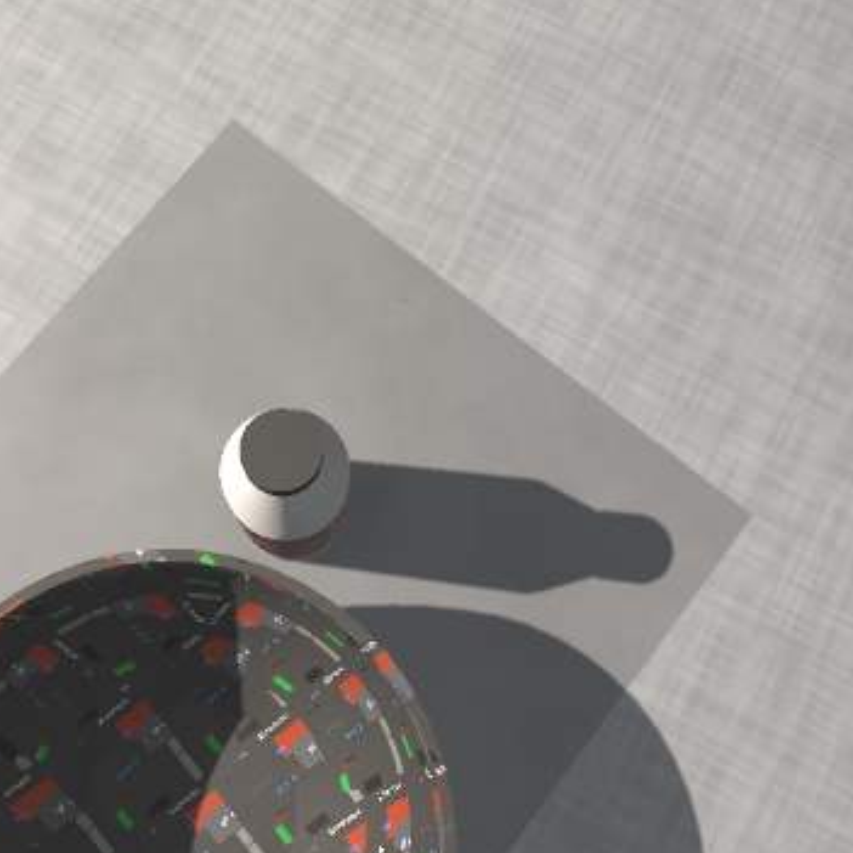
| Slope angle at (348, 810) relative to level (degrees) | 50° |
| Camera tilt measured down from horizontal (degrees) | 78° |
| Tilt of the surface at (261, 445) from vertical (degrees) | 90° |
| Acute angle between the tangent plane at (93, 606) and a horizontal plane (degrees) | 71° |
